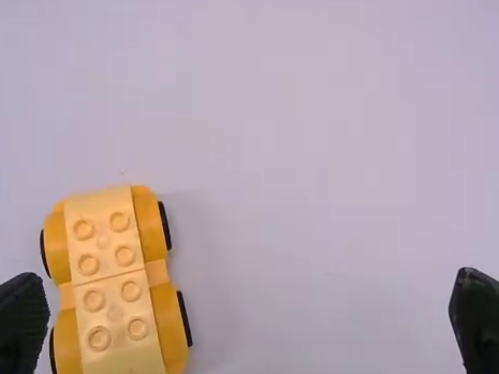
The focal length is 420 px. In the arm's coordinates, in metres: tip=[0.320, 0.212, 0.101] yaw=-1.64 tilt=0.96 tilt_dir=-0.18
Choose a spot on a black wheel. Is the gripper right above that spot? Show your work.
Black wheel: at (161, 205)
Spot straight below the gripper: (206, 335)
Error right in the image ~ -0.027 m
Error up in the image ~ 0.061 m
Image right, in the arm's axes = (cos(yaw), sin(yaw)) = (cos(-1.64), sin(-1.64)) = (-0.069, -0.998)
Image up, in the arm's axes = (-sin(yaw), cos(yaw)) = (0.998, -0.069)
Move = error right * image right + error up * image up = -0.027 * (-0.069, -0.998) + 0.061 * (0.998, -0.069) = (0.063, 0.023) m
Goal = tip + move = (0.320, 0.212) + (0.063, 0.023) = (0.383, 0.235) m
Distance to move = sqrt(0.063**2 + 0.023**2) = 0.067 m
Lined up (within 0.02 m)? 0.067 >= 0.02, so no
